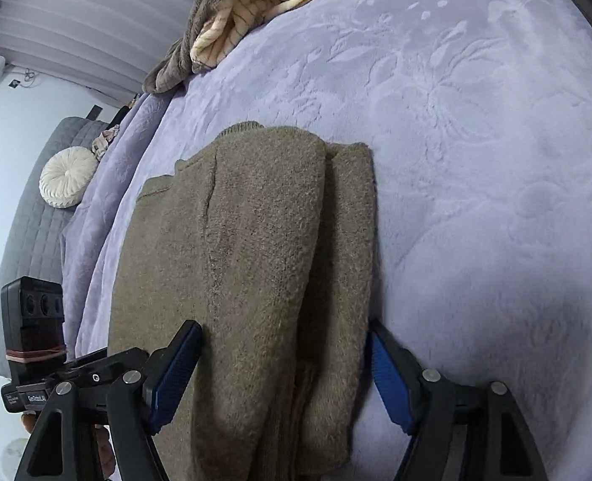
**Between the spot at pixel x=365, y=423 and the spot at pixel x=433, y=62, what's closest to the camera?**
the spot at pixel x=365, y=423

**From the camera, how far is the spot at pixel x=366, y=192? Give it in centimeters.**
about 11.3 centimeters

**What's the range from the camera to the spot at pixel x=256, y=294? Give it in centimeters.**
about 10.0 centimeters

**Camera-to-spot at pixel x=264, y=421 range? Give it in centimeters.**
about 8.3 centimeters

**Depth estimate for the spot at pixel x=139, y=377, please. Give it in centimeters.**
about 6.7 centimeters

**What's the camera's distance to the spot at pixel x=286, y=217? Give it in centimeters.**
about 10.6 centimeters

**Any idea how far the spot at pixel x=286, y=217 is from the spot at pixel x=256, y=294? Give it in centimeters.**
about 3.3 centimeters

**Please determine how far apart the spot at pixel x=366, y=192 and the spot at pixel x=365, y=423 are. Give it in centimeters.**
about 10.1 centimeters

